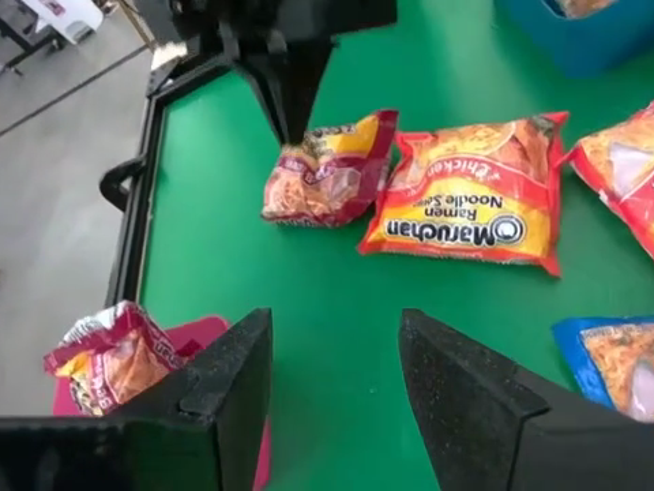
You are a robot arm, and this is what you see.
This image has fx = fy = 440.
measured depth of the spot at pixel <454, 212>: 323 mm
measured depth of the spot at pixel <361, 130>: 378 mm
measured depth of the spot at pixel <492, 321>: 310 mm
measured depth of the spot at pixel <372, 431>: 308 mm
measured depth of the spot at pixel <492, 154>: 324 mm
